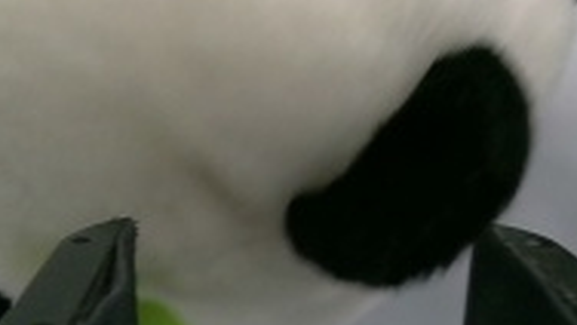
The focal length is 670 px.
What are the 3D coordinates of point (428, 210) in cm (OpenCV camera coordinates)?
(2.3, 0.8, 11.2)

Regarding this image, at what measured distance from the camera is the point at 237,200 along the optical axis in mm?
119

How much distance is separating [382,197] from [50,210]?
0.06 metres

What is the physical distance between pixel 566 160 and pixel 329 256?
196 mm

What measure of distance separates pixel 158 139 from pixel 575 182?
0.684 feet

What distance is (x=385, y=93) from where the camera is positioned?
110 millimetres

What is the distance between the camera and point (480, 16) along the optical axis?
0.12m

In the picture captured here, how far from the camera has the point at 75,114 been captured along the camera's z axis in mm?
115

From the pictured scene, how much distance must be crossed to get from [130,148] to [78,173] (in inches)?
0.58

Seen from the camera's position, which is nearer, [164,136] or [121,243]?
[121,243]

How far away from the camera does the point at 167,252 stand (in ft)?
0.39

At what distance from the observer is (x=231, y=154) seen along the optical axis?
11.3cm

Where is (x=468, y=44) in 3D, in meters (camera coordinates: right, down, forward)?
(0.029, -0.019, 0.114)

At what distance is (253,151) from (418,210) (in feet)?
0.10

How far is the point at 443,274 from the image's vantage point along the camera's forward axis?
0.22 meters

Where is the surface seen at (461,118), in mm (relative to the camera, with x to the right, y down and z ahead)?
(28, -7, 111)

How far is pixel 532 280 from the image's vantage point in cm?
8.4

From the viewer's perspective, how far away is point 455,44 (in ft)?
0.37

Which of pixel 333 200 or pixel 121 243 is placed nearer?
pixel 121 243
